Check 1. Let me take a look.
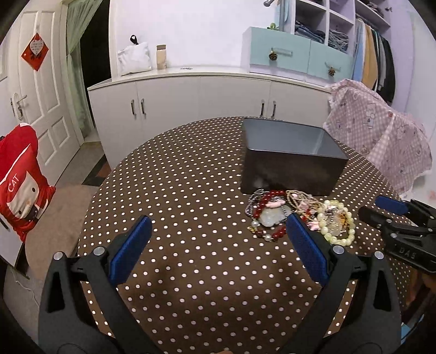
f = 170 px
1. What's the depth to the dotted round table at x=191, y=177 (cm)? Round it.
23 cm
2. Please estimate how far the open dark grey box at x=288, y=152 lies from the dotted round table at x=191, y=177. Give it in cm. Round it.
13 cm
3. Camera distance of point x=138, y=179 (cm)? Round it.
22 cm
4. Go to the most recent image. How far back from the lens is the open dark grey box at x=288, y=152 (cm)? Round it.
17 cm
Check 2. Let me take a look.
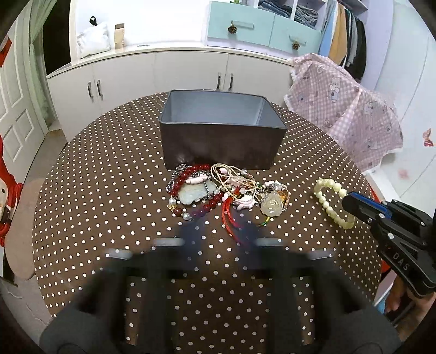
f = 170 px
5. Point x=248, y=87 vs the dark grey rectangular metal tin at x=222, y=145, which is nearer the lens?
the dark grey rectangular metal tin at x=222, y=145
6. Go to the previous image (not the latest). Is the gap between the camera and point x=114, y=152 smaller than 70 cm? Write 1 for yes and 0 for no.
0
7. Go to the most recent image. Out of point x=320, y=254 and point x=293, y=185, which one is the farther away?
point x=293, y=185
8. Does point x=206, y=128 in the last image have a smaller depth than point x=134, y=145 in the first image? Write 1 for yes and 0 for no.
1
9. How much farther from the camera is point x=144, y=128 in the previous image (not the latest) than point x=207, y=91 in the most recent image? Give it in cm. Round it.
73 cm
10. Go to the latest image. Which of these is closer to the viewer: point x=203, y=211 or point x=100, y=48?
point x=203, y=211
